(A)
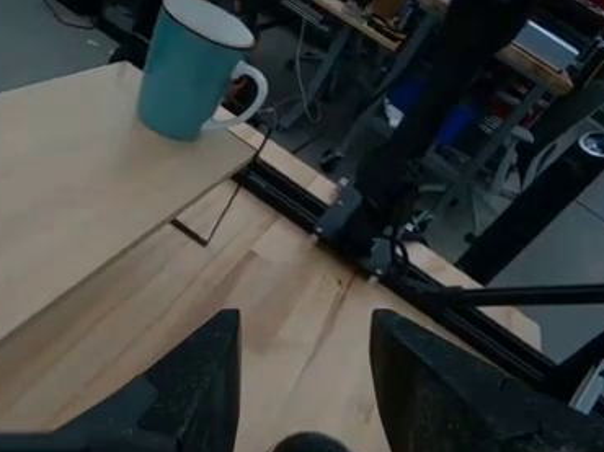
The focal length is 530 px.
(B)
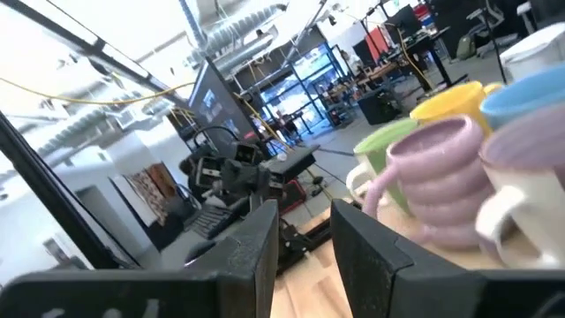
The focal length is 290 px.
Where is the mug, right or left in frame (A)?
left
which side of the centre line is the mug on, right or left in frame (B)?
right
